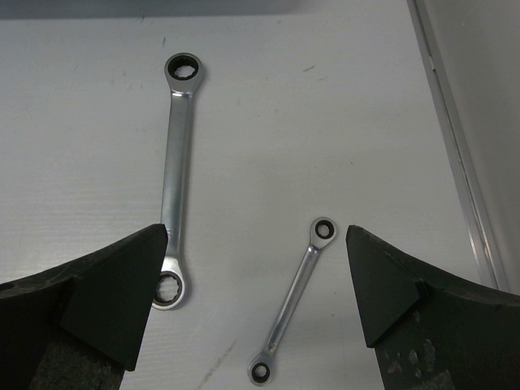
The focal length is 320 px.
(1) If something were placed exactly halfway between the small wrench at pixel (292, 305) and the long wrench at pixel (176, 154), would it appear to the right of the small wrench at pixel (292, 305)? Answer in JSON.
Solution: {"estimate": "no"}
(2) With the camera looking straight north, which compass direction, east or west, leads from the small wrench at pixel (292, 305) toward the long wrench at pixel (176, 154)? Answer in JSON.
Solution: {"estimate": "west"}
